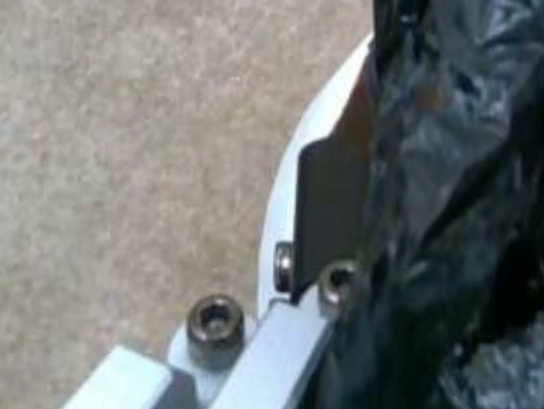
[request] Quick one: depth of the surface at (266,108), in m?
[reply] around 0.477 meters
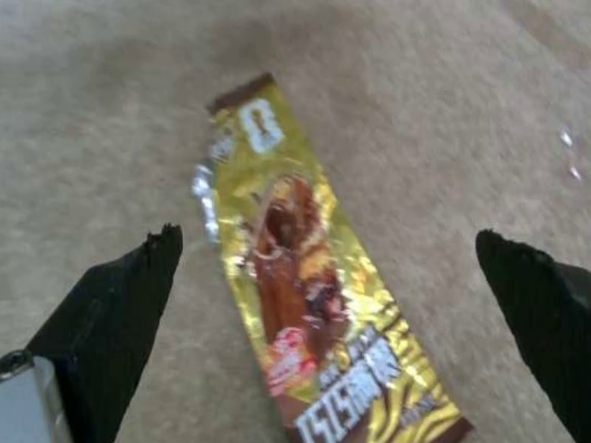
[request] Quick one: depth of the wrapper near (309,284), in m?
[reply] around 0.199 meters
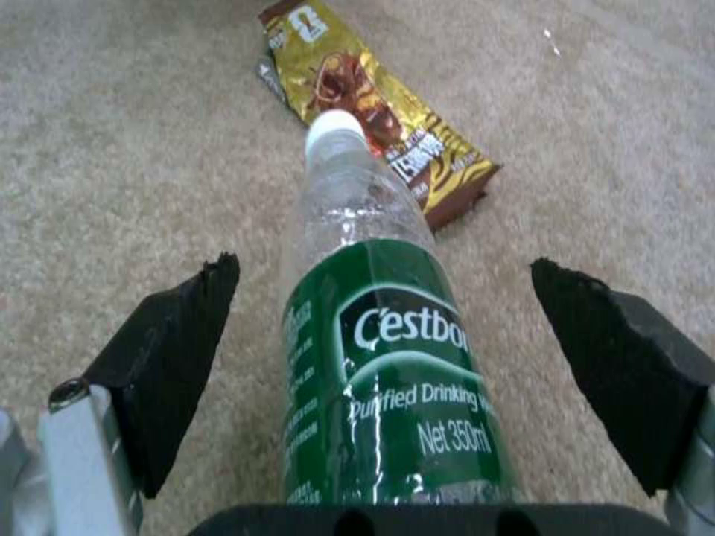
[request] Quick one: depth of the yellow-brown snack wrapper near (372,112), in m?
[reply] around 0.248 meters
